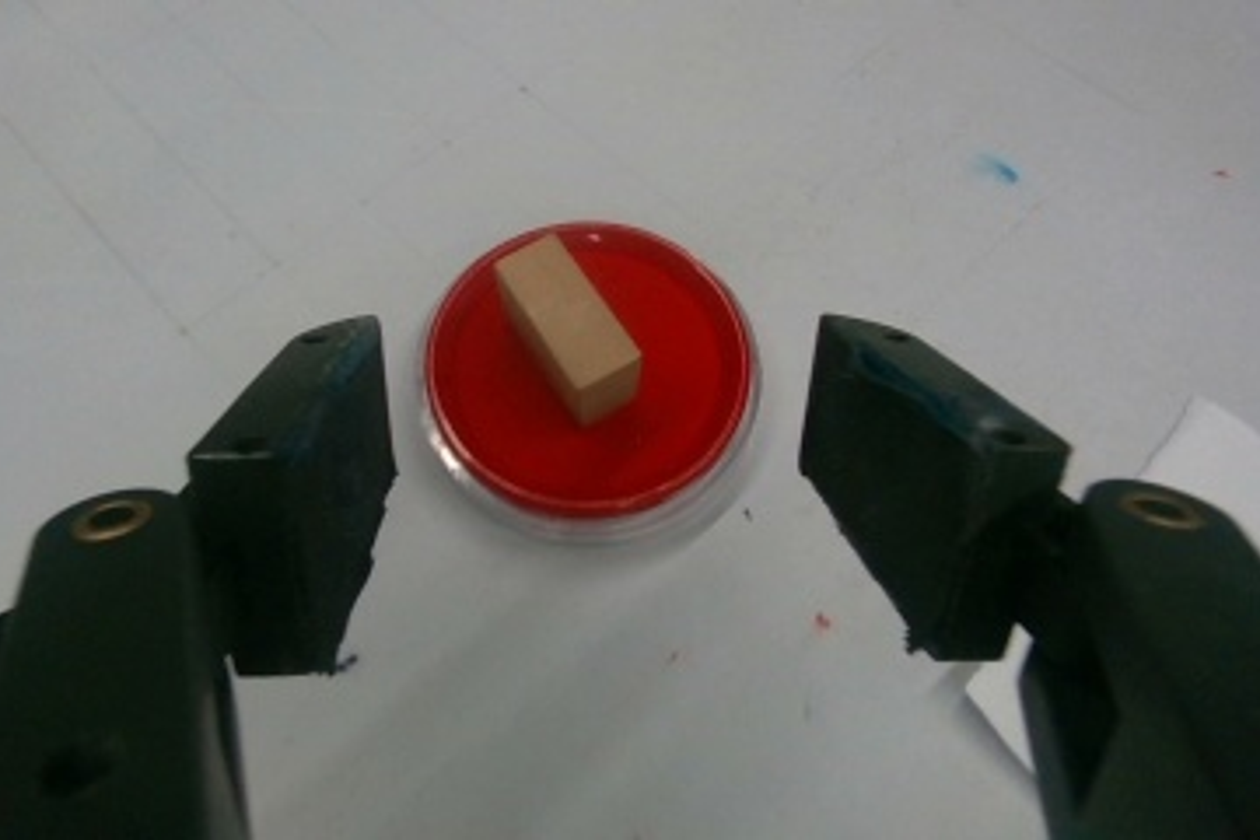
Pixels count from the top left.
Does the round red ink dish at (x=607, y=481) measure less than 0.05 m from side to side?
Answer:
nope
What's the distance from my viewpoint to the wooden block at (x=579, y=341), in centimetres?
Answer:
It's about 15.2 cm away.
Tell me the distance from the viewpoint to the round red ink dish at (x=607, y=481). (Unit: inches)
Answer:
It's roughly 6.5 in from the lens.
